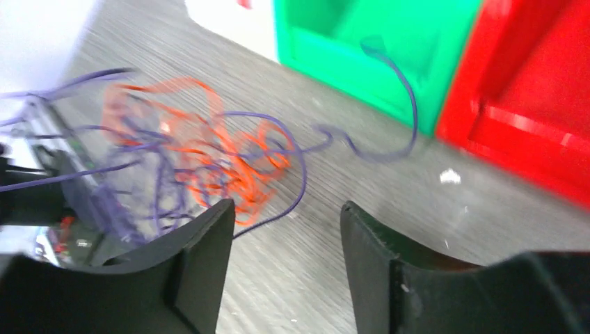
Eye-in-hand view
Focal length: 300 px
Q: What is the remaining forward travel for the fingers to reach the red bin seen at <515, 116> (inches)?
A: Approximately 0.5 inches.
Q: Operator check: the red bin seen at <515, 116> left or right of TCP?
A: That's right.
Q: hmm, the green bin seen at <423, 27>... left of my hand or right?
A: From what I can see, right.
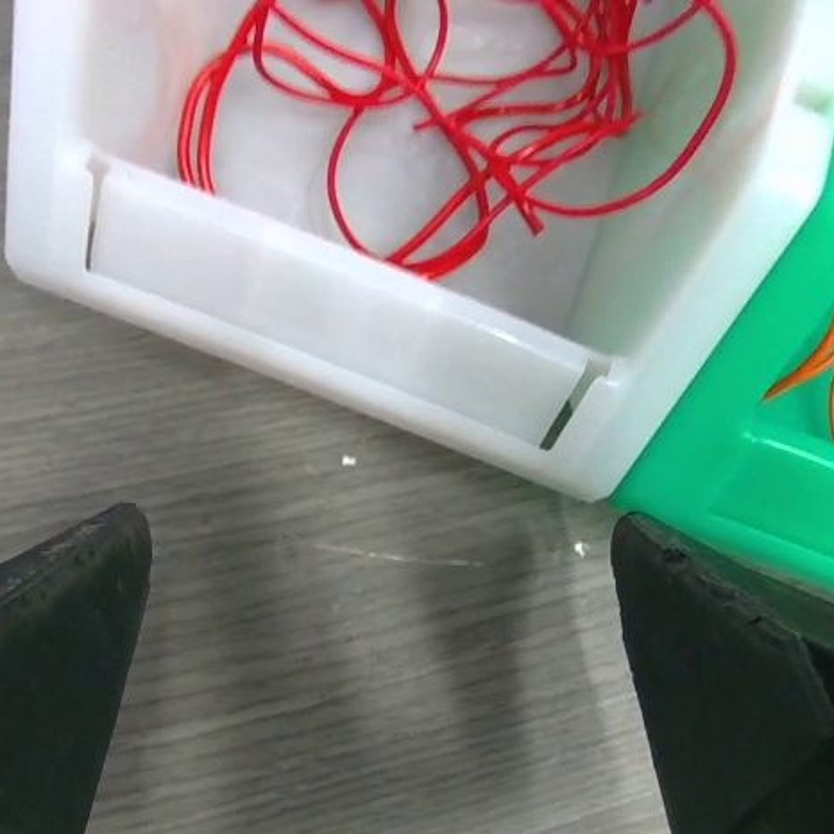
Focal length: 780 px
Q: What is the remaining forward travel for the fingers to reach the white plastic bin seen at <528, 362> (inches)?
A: Approximately 0.4 inches.
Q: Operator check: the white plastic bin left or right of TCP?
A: That's right.
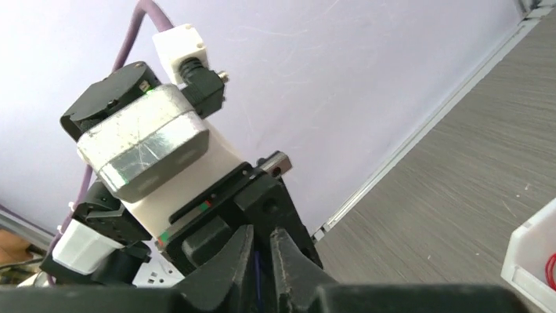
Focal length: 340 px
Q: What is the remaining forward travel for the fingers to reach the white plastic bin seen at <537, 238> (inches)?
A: Approximately 4.6 inches.
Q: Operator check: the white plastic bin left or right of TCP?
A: That's right.
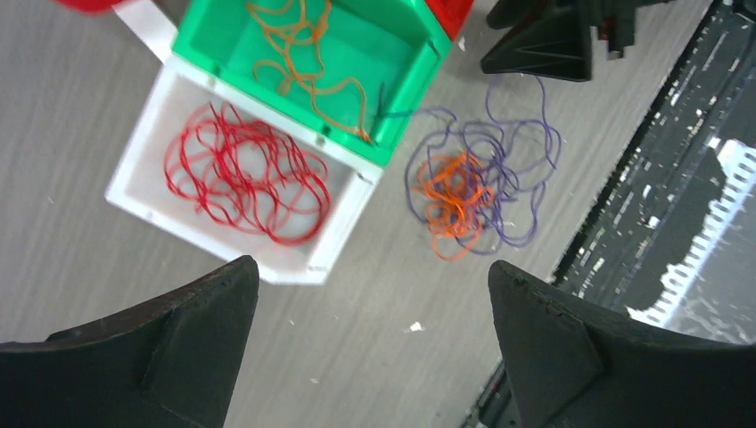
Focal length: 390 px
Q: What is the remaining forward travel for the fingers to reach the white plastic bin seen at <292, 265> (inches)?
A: Approximately 4.0 inches.
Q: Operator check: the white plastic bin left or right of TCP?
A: That's left.
